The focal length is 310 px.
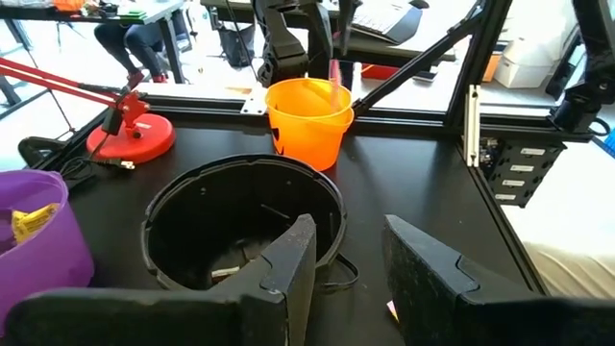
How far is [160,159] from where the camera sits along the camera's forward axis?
21.89 inches

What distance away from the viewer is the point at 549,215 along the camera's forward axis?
722mm

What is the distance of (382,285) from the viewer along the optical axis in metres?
0.377

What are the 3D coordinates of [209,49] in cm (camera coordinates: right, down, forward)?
(-102.5, -128.2, 313.2)

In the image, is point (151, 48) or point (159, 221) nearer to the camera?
point (159, 221)

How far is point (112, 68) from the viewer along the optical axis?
9.200 feet

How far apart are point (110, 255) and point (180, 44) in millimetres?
2272

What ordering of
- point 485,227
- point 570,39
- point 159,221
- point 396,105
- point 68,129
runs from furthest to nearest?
point 570,39, point 68,129, point 396,105, point 485,227, point 159,221

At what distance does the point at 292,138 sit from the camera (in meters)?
0.485

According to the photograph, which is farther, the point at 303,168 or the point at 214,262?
the point at 214,262

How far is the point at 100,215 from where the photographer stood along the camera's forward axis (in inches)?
17.75

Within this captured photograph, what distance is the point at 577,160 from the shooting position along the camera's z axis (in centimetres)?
200.3

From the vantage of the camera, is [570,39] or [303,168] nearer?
[303,168]

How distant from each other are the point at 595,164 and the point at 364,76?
1774 mm

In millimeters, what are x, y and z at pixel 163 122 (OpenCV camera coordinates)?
(-285, -104, 603)

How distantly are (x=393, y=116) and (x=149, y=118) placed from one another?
50.0 centimetres

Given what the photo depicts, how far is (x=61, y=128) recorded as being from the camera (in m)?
2.152

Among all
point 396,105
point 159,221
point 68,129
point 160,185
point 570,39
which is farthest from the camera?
point 570,39

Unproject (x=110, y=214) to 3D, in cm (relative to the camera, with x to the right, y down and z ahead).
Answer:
(-29.4, 5.7, 45.3)

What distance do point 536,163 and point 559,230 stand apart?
0.556ft

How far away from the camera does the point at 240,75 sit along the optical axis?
2898mm

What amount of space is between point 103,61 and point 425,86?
301.0 cm

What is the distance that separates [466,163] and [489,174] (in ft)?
0.523
